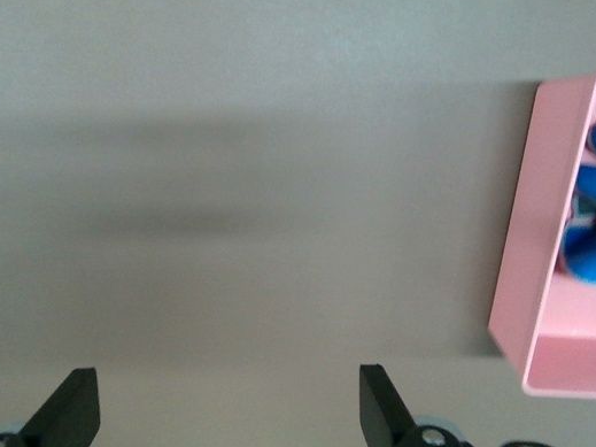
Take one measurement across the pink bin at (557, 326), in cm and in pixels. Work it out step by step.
True span ≈ 31.7 cm
Opposite edges: (556, 81), (556, 395)
Apparent span = 395 - 81 = 314 px
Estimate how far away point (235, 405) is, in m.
0.591
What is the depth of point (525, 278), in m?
0.462
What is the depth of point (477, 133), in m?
0.476
